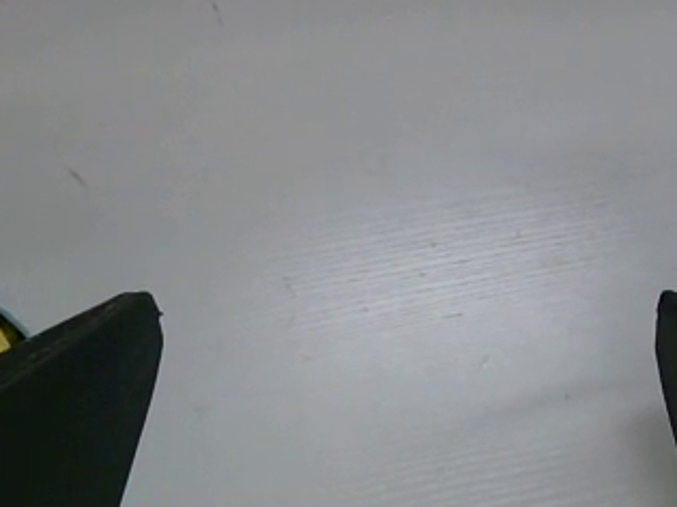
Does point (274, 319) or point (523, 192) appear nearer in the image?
point (274, 319)

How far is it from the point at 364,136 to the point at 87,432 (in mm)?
396

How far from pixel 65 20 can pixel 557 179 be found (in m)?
0.308

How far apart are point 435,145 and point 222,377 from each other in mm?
188

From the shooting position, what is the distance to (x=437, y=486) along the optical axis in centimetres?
45.7

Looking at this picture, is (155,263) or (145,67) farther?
(145,67)

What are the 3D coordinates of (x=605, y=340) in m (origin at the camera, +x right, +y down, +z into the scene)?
(0.162, 0.053, 0.499)

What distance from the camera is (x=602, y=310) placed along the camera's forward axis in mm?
505

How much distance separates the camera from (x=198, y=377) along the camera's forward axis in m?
0.451

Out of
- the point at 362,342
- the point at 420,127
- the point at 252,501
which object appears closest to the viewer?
the point at 252,501

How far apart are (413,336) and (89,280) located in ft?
0.579

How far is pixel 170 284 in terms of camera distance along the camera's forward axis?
18.20 inches

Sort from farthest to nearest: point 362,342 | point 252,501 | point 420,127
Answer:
point 420,127
point 362,342
point 252,501

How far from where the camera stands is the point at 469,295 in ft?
1.613

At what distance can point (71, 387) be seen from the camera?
123 mm

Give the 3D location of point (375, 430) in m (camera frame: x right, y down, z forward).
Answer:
(0.021, 0.096, 0.459)

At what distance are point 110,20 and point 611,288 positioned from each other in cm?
34.0

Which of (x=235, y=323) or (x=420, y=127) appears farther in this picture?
(x=420, y=127)

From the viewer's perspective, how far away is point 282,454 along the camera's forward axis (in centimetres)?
44.8

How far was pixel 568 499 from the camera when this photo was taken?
0.468m

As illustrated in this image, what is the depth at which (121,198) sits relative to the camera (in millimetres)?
470

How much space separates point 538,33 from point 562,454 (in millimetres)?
275

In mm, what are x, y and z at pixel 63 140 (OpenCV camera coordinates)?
(-148, -62, 474)
